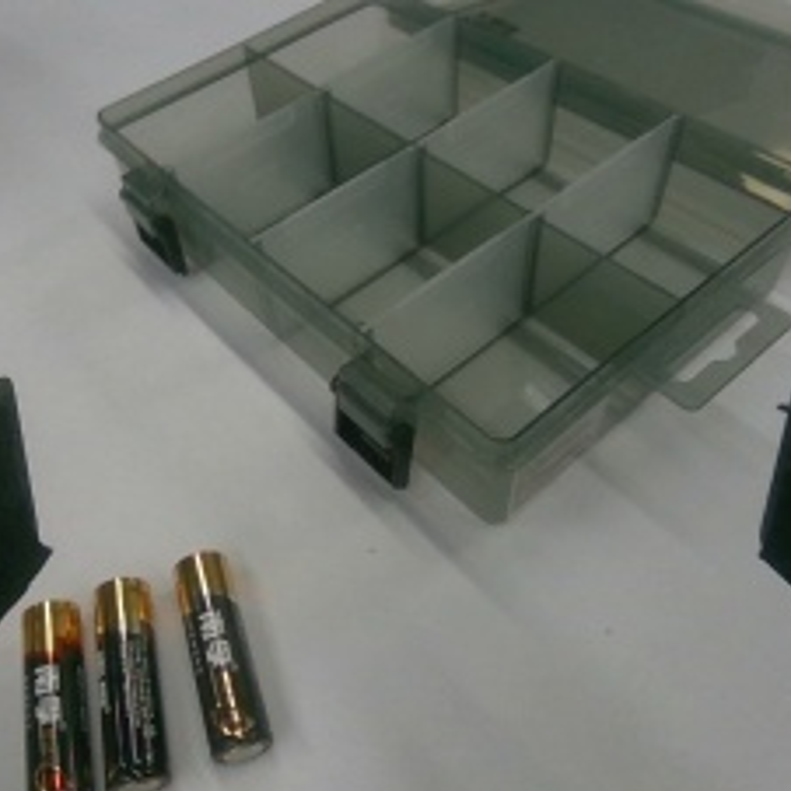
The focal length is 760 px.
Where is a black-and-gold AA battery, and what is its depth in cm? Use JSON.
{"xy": [236, 726], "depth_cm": 16.9}
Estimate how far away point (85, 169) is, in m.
0.319
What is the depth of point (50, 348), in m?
0.257
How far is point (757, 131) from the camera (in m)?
0.284
